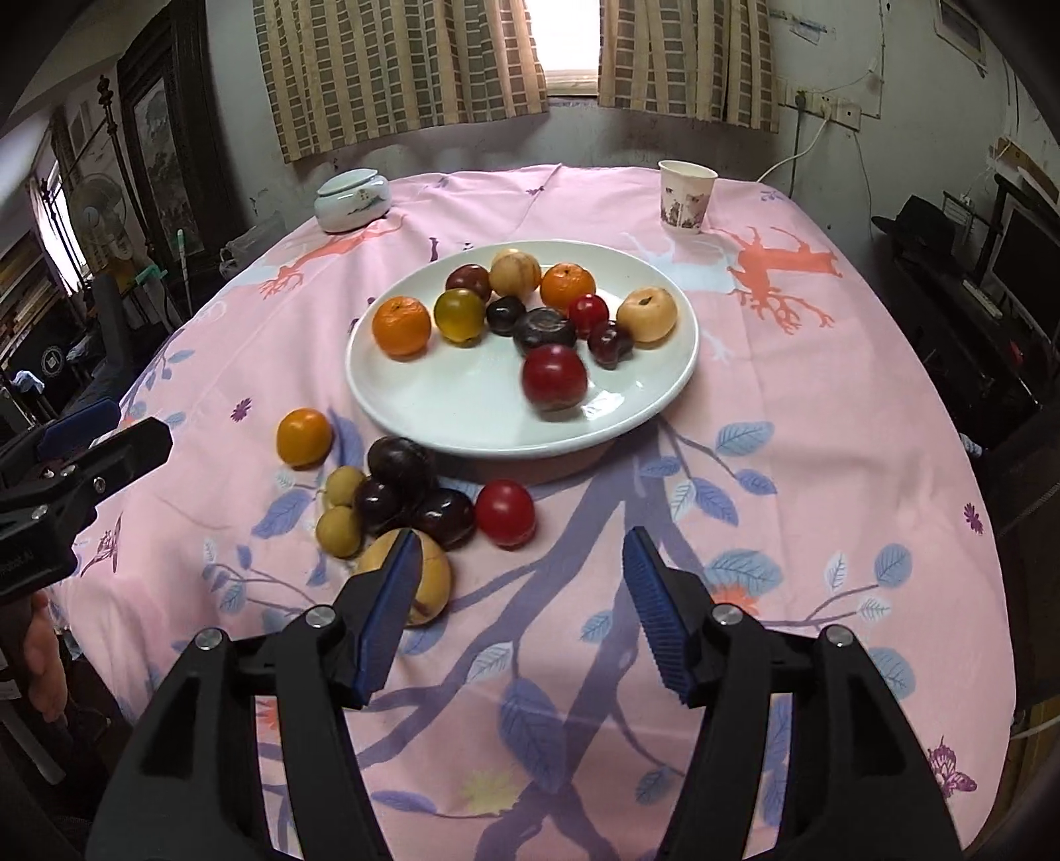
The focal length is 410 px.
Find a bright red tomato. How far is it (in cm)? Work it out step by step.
Pixel: (505, 515)
Opposite edges: (505, 479), (505, 547)
Apparent size = 547 - 479 = 68 px
Real size ~ 3.3 cm
Distance from the camera = focal length * real size / apparent size = 410 * 3.3 / 68 = 19.9 cm
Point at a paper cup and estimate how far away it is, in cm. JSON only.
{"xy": [686, 183], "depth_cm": 37.4}
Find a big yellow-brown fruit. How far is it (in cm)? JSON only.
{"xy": [436, 584], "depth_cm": 16.9}
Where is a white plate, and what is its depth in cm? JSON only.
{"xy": [454, 399], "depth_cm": 27.0}
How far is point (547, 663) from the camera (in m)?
0.163
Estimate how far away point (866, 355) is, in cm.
25.3
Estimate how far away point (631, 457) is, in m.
0.233
